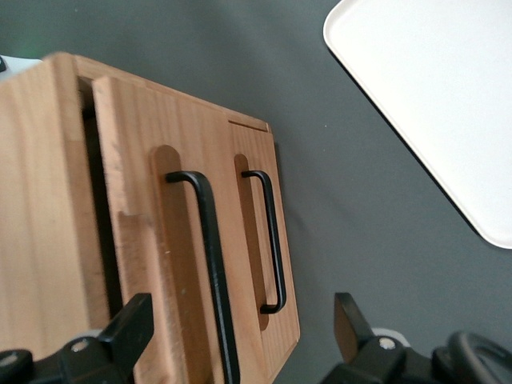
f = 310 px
The distance separating the handle at 196,179 from the fingertips is 89 mm.
